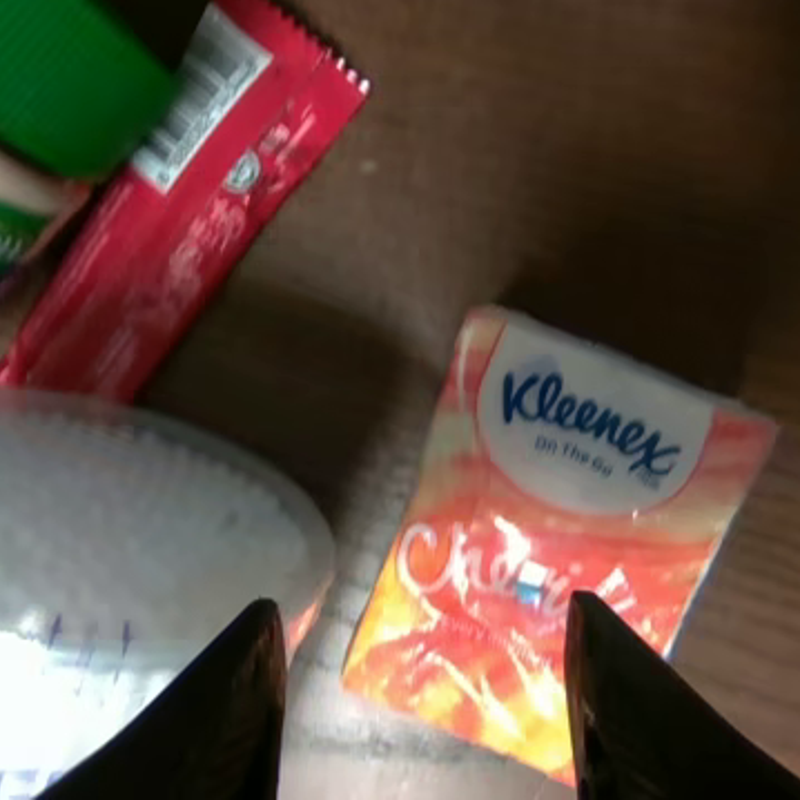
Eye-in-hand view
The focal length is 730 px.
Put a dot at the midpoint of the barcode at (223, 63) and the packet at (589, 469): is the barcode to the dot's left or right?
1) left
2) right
1
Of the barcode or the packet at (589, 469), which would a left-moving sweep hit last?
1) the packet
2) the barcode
2
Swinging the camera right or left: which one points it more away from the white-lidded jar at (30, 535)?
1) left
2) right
2
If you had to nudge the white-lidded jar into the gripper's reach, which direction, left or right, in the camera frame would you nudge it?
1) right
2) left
1
